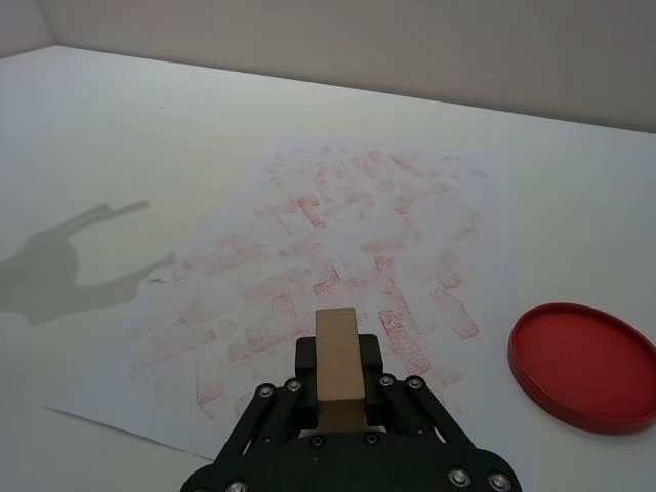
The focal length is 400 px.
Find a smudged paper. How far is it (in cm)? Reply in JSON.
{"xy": [397, 235], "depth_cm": 26.1}
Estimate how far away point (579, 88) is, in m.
0.393
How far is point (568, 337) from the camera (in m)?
0.196
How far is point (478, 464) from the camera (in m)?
0.100
